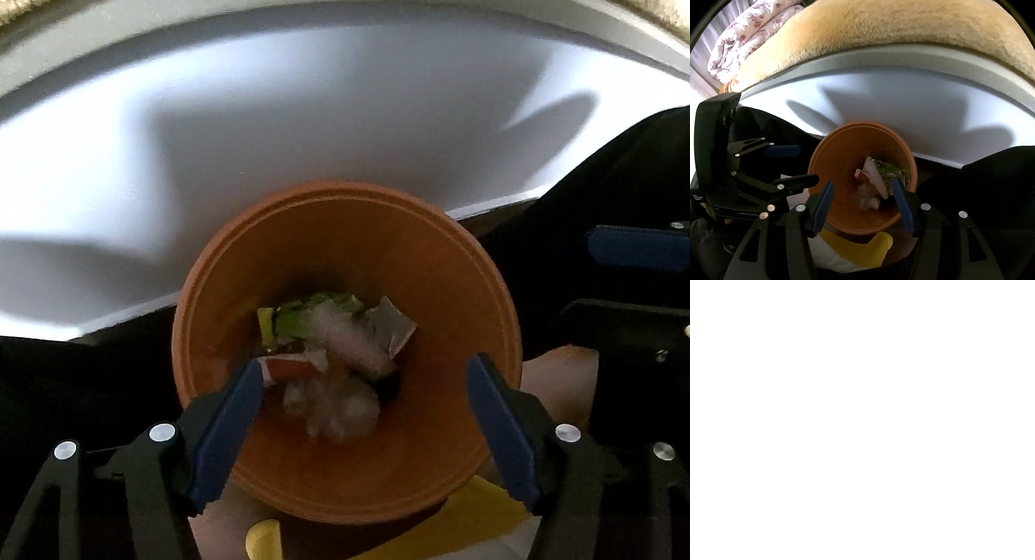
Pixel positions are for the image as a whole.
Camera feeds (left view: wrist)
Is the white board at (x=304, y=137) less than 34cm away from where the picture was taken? yep
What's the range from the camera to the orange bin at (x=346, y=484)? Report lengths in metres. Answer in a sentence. The orange bin at (x=346, y=484) has a depth from the camera of 0.250m.
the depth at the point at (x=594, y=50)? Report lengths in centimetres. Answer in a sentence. The point at (x=594, y=50) sits 17.3cm from the camera.
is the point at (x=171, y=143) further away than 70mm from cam yep
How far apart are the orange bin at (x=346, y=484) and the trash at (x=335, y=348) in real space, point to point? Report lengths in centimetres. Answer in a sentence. Between the orange bin at (x=346, y=484) and the trash at (x=335, y=348), the distance is 16.0cm.
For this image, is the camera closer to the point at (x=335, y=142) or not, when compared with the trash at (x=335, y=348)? yep
